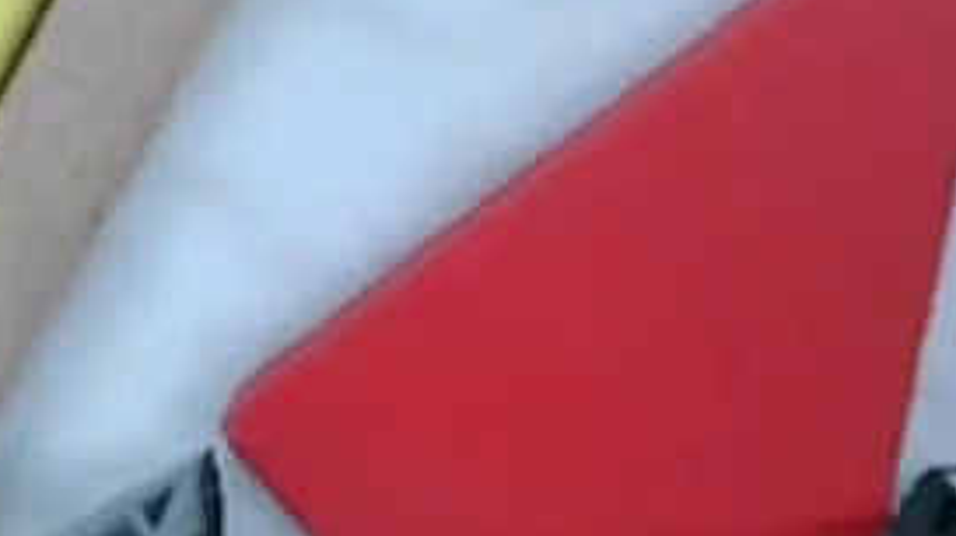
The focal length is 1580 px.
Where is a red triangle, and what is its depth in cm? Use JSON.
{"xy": [597, 443], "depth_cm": 11.9}
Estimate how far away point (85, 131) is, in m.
0.119
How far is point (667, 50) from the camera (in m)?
0.117
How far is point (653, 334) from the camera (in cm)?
11.6
